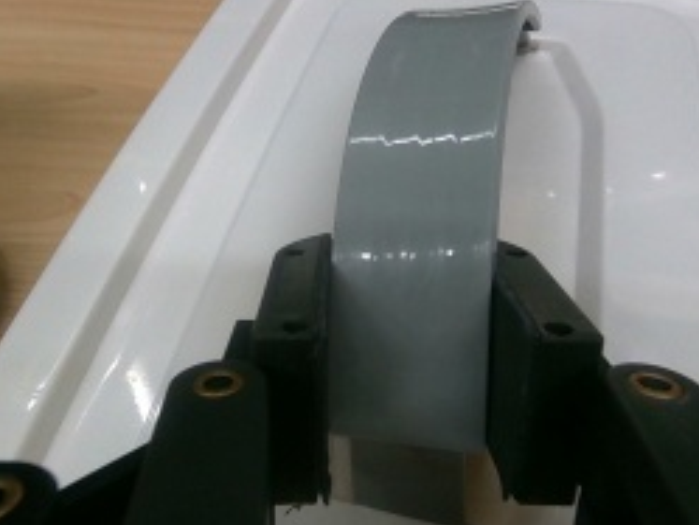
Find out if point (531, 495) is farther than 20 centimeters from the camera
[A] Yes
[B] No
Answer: B
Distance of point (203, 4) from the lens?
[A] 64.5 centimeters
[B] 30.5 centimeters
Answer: B
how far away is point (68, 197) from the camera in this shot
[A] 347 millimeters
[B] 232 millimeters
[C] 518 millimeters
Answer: B
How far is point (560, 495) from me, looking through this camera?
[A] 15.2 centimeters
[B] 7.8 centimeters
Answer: B
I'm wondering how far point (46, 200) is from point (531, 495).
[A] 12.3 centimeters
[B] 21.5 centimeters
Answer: B
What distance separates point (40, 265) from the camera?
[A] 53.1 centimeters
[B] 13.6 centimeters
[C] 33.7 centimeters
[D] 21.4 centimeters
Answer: D
